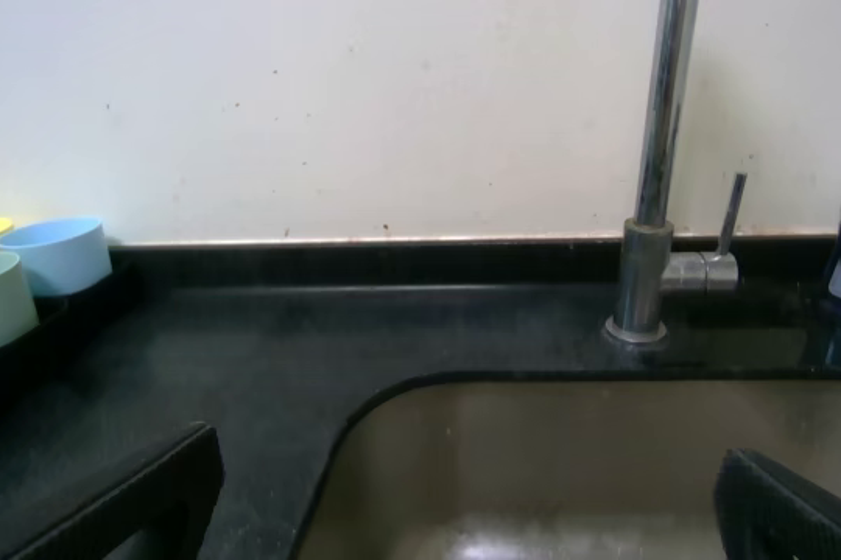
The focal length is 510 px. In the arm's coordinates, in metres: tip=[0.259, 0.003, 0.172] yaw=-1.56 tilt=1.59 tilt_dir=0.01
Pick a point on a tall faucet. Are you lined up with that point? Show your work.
Tall faucet: pixel (648, 203)
Going straight down, the gripper lands: below the picture
Error right in the picture: about 0.127 m
Error up in the picture: about 0.304 m
Picture right, in the arm's axes = (cos(yaw), sin(yaw)) = (cos(-1.56), sin(-1.56)) = (0.011, -1.000)
Picture up, in the arm's axes = (-sin(yaw), cos(yaw)) = (1.000, 0.011)
Move = error right * picture right + error up * picture up = 0.127 * (0.011, -1.000) + 0.304 * (1.000, 0.011) = (0.305, -0.124) m
New position = tip + move = (0.259, 0.003) + (0.305, -0.124) = (0.564, -0.121) m
Length of the move = sqrt(0.305^2 + (-0.124)^2) = 0.329 m
Lined up (within 0.02 m)? 0.329 >= 0.02, so no
